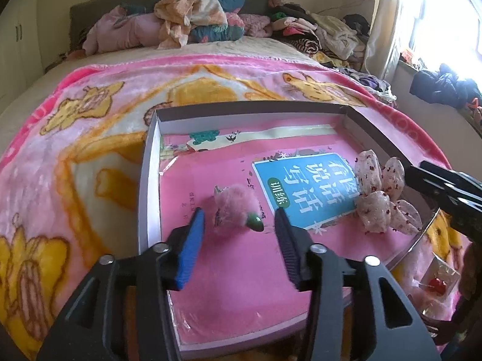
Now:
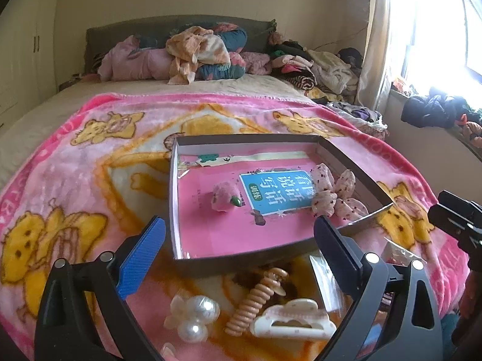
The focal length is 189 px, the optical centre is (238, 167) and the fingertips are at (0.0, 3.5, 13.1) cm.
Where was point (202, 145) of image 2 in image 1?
[195, 119]
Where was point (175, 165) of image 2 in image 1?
[154, 153]
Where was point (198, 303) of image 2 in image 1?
out of view
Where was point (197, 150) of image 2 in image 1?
[189, 126]
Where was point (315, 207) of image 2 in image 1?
[366, 219]
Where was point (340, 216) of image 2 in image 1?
[391, 227]
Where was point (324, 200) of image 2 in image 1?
[378, 207]
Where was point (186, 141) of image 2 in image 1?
[172, 114]
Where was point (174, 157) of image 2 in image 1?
[151, 142]
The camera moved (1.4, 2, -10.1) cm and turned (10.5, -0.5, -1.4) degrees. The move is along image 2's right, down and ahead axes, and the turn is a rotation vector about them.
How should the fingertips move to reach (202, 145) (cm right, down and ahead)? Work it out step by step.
Same point in image 1: (195, 119)
Lens distortion: small
Without the rotation = (195, 119) rotated by (-10.5, 0.5, 1.4) degrees = (199, 154)
Shift in y = 154 - 145 = 9 px, too small to triangulate
Estimated depth: about 33.0 cm
Right of the camera = (x - centre x) * depth / focal length = (202 - 238) * 33.0 / 189 = -6.3 cm
Down from the camera = (y - centre y) * depth / focal length = (145 - 167) * 33.0 / 189 = -3.8 cm
Offset = (right, down, depth) - fingertips = (-6.3, -3.8, 33.0) - (0.0, 3.5, 13.1) = (-6.3, -7.3, 19.9) cm
Is that point where the fingertips would close? no
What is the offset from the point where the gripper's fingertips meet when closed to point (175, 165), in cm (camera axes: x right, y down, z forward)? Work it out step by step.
Same point in image 1: (154, 153)
Lens distortion: small
Without the rotation = (154, 153) rotated by (-10.5, 0.5, 1.4) degrees = (156, 186)
Shift in y = 186 - 165 = 21 px
Pixels from centre = 186 - 167 = 19 px
Depth = (focal length * move down - pixels from centre * move ahead) / shift = (189 * 2 - 19 * (-10.1)) / 21 = (378 - (-191.9)) / 21 = 569.9 / 21 = 27.1 cm
Right of the camera: about -9.3 cm
Down from the camera: about -0.2 cm
Offset = (right, down, depth) - fingertips = (-9.3, -0.2, 27.1) - (0.0, 3.5, 13.1) = (-9.3, -3.7, 14.0) cm
Is that point where the fingertips would close? no
